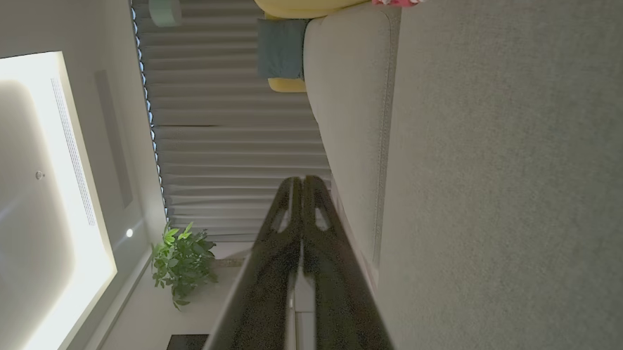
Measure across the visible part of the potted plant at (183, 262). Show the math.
Physical size ≈ 73.9 cm
Edges: (182, 232), (186, 304)
Size in the image = √((186 - 182)² + (304 - 232)²) = 72 px
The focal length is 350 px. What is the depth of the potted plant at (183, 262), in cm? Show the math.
Distance from the camera = focal length · physical size / size in the image = 350 · 73.9 / 72 = 359.2 cm
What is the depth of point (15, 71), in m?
2.38
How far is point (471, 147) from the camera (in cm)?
21.7
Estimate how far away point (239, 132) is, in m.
4.01
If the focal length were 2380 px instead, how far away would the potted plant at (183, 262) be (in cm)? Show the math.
Distance from the camera = focal length · physical size / size in the image = 2380 · 73.9 / 72 = 2442.8 cm
